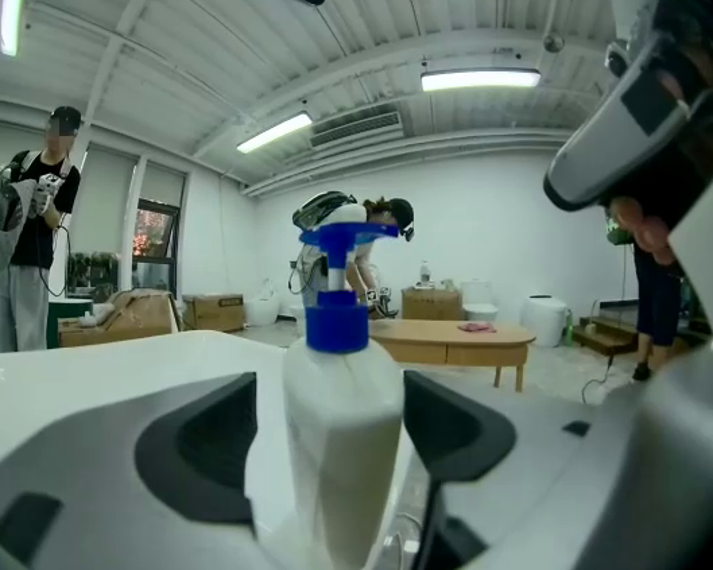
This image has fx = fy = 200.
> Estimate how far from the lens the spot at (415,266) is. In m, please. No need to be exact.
Approximately 2.77 metres.
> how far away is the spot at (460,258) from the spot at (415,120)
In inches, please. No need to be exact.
77 inches or so.
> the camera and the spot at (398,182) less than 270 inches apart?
Yes
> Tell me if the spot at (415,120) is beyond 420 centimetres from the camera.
No
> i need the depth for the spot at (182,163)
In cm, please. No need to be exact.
Roughly 223 centimetres.
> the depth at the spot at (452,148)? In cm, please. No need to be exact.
Maybe 241 centimetres.
